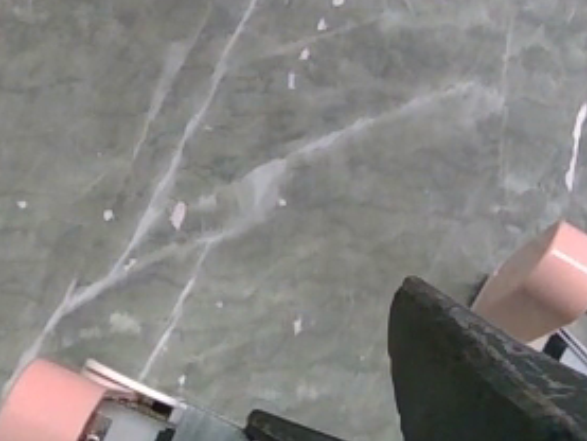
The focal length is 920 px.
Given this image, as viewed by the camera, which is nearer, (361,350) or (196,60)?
(196,60)

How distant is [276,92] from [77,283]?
3.11 inches

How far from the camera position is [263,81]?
0.261 meters

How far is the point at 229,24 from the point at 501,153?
0.103 m

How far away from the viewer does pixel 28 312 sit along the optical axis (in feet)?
0.753

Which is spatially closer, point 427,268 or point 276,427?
point 276,427

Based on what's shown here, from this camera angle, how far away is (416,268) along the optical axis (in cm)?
28.8

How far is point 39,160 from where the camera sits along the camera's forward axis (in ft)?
0.755

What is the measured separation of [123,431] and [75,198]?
6.1 cm

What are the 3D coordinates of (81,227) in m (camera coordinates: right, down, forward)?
(-0.056, 0.002, 0.236)

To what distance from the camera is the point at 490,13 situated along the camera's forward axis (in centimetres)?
30.1

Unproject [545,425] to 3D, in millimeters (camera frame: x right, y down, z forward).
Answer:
(23, 19, 89)

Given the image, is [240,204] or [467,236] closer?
[240,204]

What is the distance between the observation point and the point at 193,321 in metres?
0.252

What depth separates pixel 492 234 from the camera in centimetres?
30.2

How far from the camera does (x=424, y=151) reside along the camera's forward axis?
28.9 centimetres
